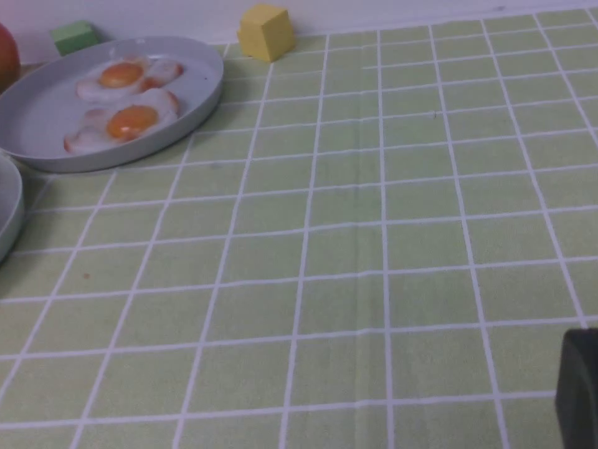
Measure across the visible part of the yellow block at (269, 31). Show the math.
Physical size ~ 4.8 cm
Opposite edges: (239, 39), (291, 26)
Size in the image = sqrt((291 - 239)**2 + (39 - 26)**2) = 54 px
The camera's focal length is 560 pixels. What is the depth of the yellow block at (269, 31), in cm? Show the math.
Distance from the camera = focal length * physical size / size in the image = 560 * 4.8 / 54 = 49.8 cm
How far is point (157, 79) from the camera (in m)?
0.483
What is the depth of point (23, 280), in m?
0.334
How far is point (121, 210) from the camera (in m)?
0.373
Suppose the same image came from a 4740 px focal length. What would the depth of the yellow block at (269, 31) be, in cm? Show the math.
Distance from the camera = focal length * physical size / size in the image = 4740 * 4.8 / 54 = 421.3 cm
